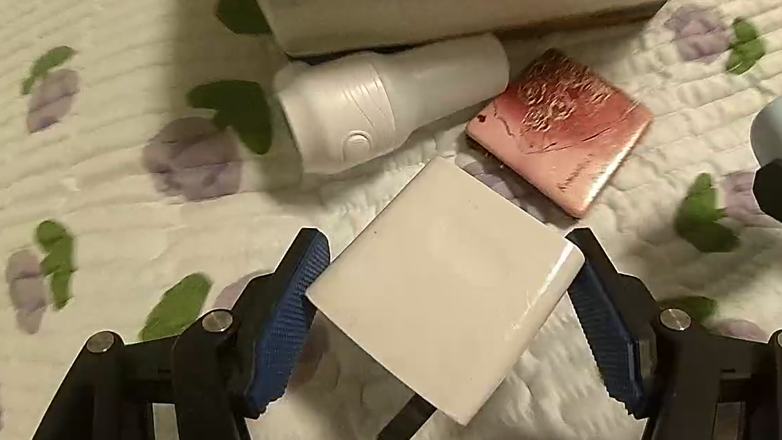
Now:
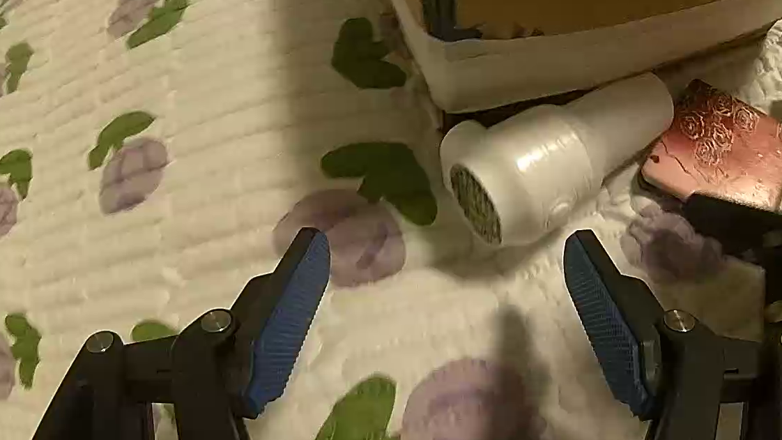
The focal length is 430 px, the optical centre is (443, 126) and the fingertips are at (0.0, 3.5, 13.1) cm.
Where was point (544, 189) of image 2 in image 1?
[340, 125]
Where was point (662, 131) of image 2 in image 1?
[496, 93]
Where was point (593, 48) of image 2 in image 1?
[409, 4]
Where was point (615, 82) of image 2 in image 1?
[447, 40]
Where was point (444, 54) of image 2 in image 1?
[269, 2]
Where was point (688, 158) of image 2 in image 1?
[516, 122]
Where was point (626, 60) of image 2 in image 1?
[454, 19]
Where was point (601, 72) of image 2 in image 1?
[426, 28]
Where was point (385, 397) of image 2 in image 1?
[201, 291]
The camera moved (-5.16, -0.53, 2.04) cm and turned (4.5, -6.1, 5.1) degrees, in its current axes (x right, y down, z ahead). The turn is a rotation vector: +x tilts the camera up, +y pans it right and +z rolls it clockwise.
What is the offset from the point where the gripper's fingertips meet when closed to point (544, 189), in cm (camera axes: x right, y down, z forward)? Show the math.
Same point in image 1: (340, 125)
Lens distortion: small
Without the rotation = (340, 125) rotated by (-4.5, 6.1, -5.1) degrees = (389, 166)
Parallax in x = 389 - 544 = -155 px
Pixels from centre = 389 - 443 = -54 px
Depth = (focal length × move right - pixels from centre × move ahead) / parallax = (430 × (-5.16) - (-54) × 2.04) / (-155) = (-2218.8 - (-110.16)) / (-155) = -2108.64 / (-155) = 13.6 cm
Right of the camera ≈ 3.3 cm
Down from the camera ≈ 2.1 cm
From the fingertips = (right, down, depth) - fingertips = (3.3, 2.1, 13.6) - (0.0, 3.5, 13.1) = (3.3, -1.4, 0.5) cm
Between the fingers? maybe
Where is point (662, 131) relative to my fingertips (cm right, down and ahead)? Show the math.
Same point in image 1: (496, 93)
Lens distortion: too large to triangulate
Estimated depth ≈ 16.6 cm
Right of the camera ≈ 9.3 cm
Down from the camera ≈ 0.2 cm
From the fingertips = (right, down, depth) - fingertips = (9.3, 0.2, 16.6) - (0.0, 3.5, 13.1) = (9.3, -3.3, 3.5) cm
Between the fingers? no
